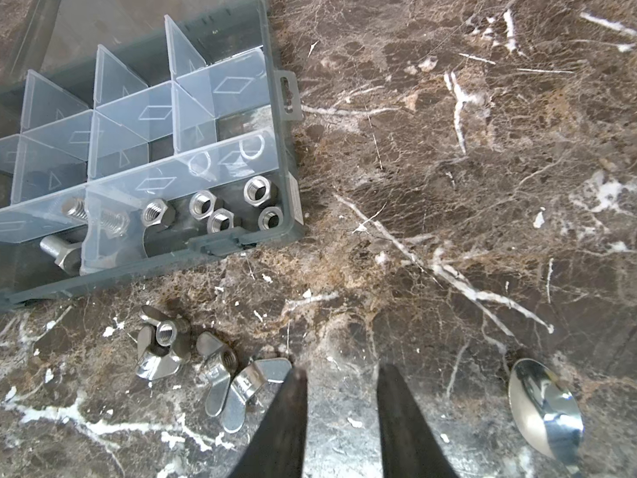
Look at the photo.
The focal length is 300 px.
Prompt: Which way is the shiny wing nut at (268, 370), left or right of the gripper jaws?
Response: left

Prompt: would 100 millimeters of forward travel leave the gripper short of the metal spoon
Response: No

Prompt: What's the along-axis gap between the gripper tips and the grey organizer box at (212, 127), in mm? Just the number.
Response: 213

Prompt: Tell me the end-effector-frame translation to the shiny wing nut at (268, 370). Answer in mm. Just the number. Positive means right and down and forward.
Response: -51, 101, 80

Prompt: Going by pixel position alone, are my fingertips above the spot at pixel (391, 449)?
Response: Yes

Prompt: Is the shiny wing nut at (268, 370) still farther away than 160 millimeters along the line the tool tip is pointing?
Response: No

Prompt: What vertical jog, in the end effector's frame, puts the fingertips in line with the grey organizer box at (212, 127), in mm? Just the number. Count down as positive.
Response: -30

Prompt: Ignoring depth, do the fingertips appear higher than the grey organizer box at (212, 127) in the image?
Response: No

